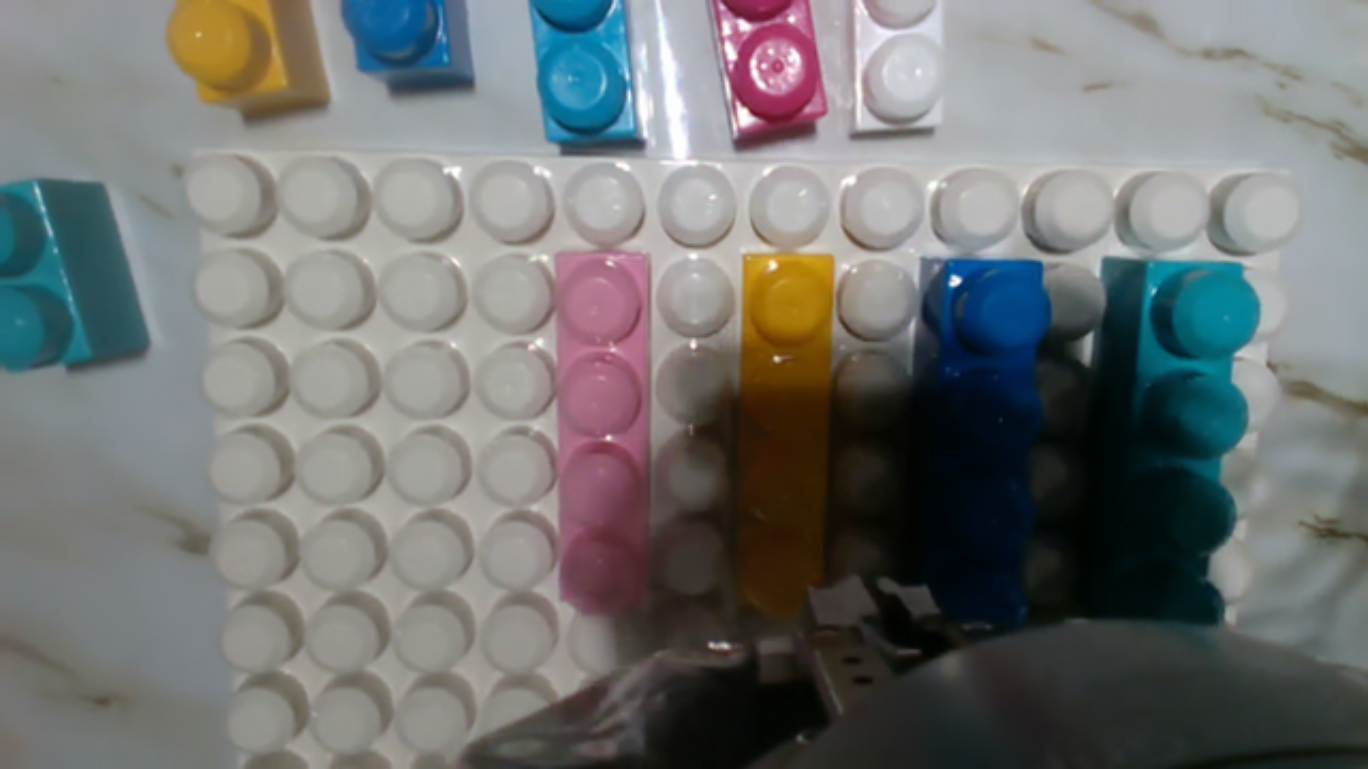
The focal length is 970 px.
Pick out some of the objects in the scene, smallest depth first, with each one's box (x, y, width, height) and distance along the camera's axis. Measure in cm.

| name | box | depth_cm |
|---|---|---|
| blue toy building block | [915, 258, 137, 370] | 29.7 |
| blue toy building block | [530, 0, 111, 145] | 30.2 |
| pink toy building block | [712, 0, 115, 139] | 30.4 |
| yellow toy building block | [167, 0, 162, 115] | 30.7 |
| blue toy building block | [1086, 258, 173, 366] | 30.7 |
| pink toy building block | [556, 254, 96, 361] | 32.1 |
| yellow toy building block | [737, 254, 97, 363] | 32.1 |
| white toy building block | [849, 0, 98, 135] | 32.4 |
| blue toy building block | [0, 179, 150, 193] | 33.5 |

